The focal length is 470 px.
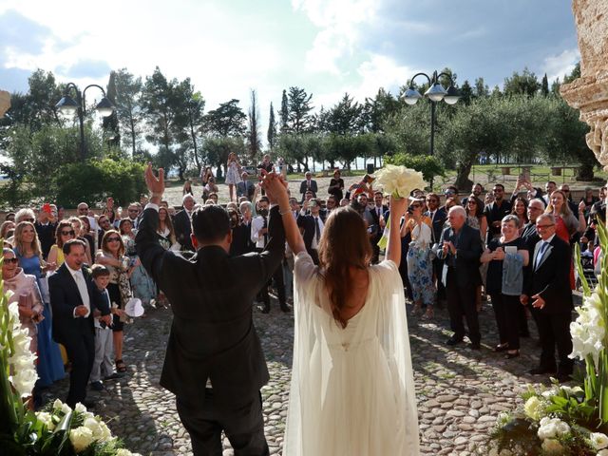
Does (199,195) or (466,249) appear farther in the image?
(199,195)

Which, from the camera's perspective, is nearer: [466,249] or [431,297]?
[466,249]

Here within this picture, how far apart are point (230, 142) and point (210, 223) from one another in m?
52.4

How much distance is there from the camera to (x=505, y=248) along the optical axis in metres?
6.51

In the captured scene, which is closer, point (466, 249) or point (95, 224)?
point (466, 249)

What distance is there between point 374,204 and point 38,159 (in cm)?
2160

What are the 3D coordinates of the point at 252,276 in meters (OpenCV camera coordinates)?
(-0.29, 0.28, 2.68)

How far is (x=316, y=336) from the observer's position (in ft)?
9.75

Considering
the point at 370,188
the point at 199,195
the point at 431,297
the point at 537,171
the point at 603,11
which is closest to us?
the point at 603,11

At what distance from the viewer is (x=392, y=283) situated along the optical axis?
281cm

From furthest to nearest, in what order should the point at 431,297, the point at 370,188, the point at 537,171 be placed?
the point at 537,171
the point at 370,188
the point at 431,297

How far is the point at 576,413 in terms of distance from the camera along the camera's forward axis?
257cm

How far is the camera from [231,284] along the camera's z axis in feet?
8.63

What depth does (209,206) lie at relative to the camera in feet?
9.05

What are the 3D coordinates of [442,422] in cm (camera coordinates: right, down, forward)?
(137, 193, 471)

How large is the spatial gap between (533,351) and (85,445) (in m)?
6.00

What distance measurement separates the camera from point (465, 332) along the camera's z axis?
7387 millimetres

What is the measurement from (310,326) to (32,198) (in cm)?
2254

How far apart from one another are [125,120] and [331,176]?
3183cm

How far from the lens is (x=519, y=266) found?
626cm

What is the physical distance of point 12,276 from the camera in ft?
16.6

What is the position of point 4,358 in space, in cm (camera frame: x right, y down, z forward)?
(-139, 61, 220)

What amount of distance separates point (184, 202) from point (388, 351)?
861 cm
